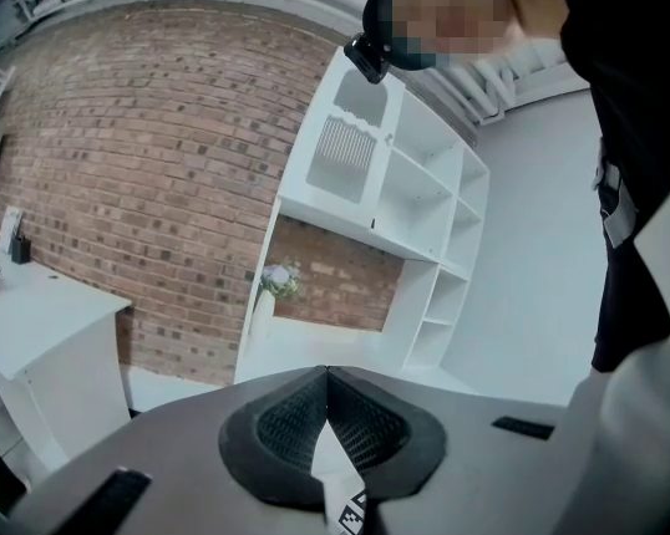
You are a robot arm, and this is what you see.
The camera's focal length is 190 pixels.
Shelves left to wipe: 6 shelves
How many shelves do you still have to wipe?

6 shelves

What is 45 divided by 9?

It's 5

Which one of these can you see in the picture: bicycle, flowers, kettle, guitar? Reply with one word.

Flowers

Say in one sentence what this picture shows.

A tilted wide-angle view shows a room with a brick wall, a white cabinet with open shelves, and part of a person in dark clothing, with a gripper's dark jaws in the foreground.

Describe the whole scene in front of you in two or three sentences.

The room is seen at a tilt, with a reddish-brown brick wall on the left and a plain pale wall on the right. A white unit with a cabinet door and open shelves stands between them, holding a vase of flowers, and a white table is at the left. A person in dark clothing is partly visible on the right, and your dark gripper jaws are at the bottom.

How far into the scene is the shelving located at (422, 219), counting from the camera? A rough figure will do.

roughly 35 inches

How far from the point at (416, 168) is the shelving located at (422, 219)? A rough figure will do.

roughly 12 inches

